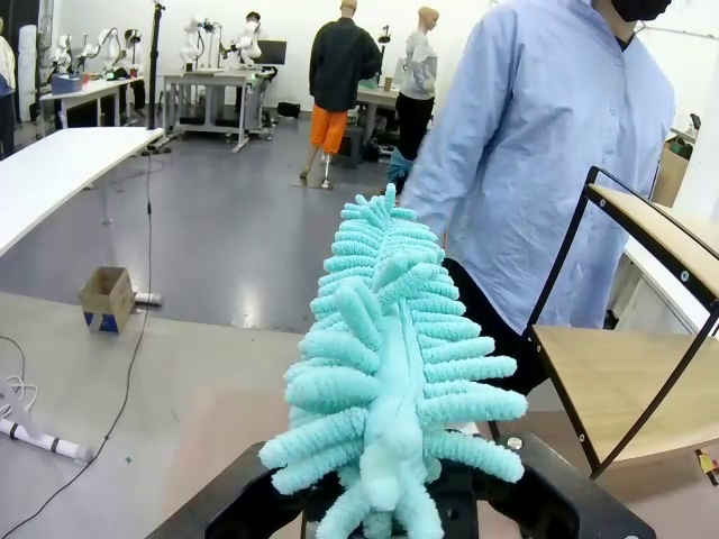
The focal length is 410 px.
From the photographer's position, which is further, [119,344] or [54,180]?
[119,344]

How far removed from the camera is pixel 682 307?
92.0 centimetres

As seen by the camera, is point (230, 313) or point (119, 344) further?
point (230, 313)

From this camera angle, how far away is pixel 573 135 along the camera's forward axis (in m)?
0.546

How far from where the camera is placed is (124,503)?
103.2 centimetres

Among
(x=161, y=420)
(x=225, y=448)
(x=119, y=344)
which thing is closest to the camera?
(x=225, y=448)

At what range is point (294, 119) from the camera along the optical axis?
542.5cm

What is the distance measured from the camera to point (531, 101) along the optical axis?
54.7 cm

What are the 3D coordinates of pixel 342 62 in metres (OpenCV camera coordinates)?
(-0.143, -1.659, 2.872)

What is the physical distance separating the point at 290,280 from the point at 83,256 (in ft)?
4.343

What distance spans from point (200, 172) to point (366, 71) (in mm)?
1702

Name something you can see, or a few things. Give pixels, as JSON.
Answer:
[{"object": "teal chenille duster", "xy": [388, 372]}]

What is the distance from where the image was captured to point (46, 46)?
13.073ft

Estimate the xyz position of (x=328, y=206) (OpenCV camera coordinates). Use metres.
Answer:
(-0.247, -0.538, 3.117)

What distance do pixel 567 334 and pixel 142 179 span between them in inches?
141.75

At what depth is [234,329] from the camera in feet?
6.025

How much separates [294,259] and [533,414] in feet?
6.618

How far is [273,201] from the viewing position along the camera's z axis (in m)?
3.053
